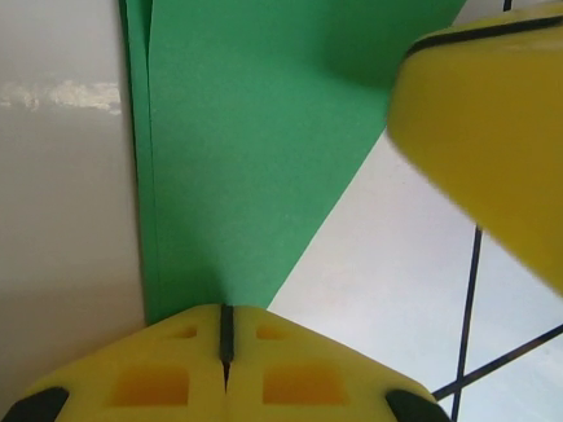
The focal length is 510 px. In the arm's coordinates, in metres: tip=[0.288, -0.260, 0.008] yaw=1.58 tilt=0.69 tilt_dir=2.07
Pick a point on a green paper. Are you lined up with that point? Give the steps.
Green paper: pixel (260, 91)
Going straight down, the gripper lands at: (217, 325)
Offset right in the image ≈ 0.008 m
Offset up in the image ≈ 0.044 m
Image right, in the arm's axes = (cos(yaw), sin(yaw)) = (cos(1.58), sin(1.58)) = (-0.009, 1.000)
Image up, in the arm's axes = (-sin(yaw), cos(yaw)) = (-1.000, -0.009)
Move = offset right · image right + offset up · image up = 0.008 · (-0.009, 1.000) + 0.044 · (-1.000, -0.009) = (-0.044, 0.008) m
New position = tip + move = (0.288, -0.260) + (-0.044, 0.008) = (0.244, -0.252) m
Length of the move = √((-0.044)² + 0.008²) = 0.045 m
Lined up (within 0.02 m)? 0.045 ≥ 0.02, so no
